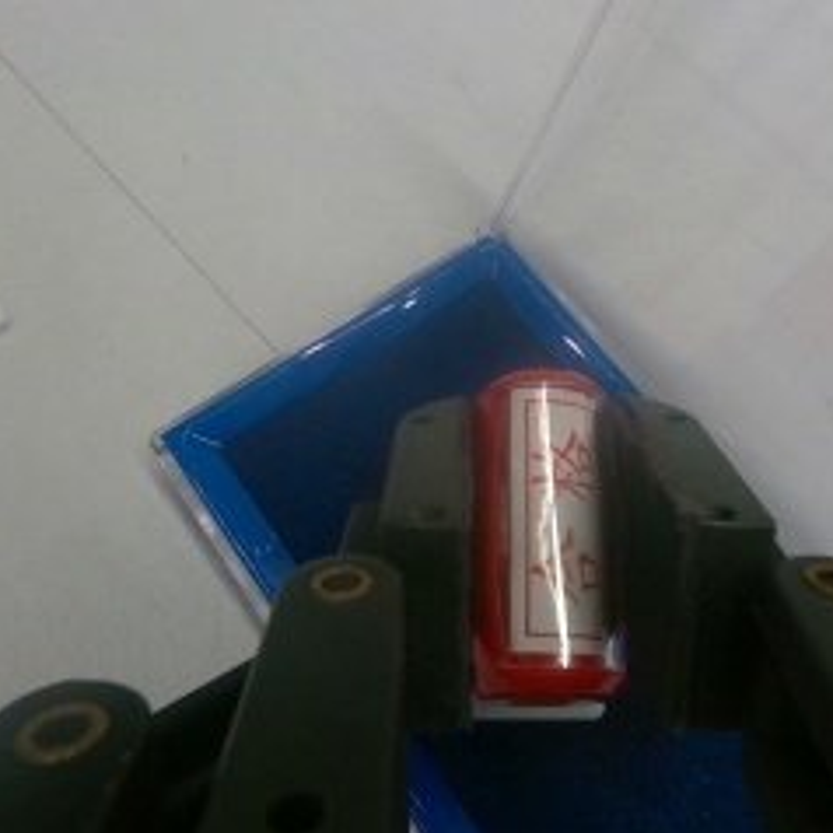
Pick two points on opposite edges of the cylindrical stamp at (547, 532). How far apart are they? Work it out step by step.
Actual span ≈ 3.9 cm
Edges: (547, 372), (547, 701)
Span in the image = 701 - 372 = 329 px
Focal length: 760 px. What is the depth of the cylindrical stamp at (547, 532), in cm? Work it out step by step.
Distance from the camera = focal length × actual span / span in the image = 760 × 3.9 / 329 = 9.0 cm
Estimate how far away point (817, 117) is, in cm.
21.0
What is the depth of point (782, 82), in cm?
21.4
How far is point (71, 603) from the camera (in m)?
0.149
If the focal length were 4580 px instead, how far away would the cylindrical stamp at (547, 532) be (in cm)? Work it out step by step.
Distance from the camera = focal length × actual span / span in the image = 4580 × 3.9 / 329 = 54.3 cm
